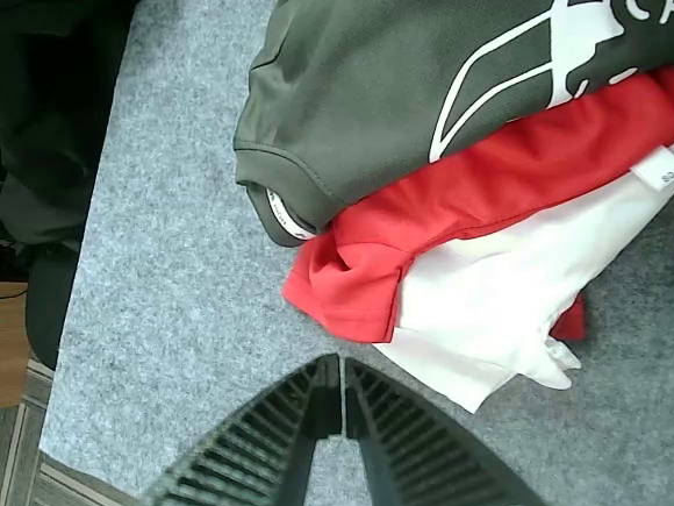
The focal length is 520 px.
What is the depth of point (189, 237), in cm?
35.7
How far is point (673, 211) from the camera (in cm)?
25.7
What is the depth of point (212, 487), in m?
0.086
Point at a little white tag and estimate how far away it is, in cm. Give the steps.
Pixel: (662, 168)
Edges: (649, 154), (671, 184)
Size in the image = sqrt((671 - 649)**2 + (184 - 154)**2) = 37 px
Real size ~ 1.5 cm
Distance from the camera = focal length * real size / size in the image = 520 * 1.5 / 37 = 21.1 cm
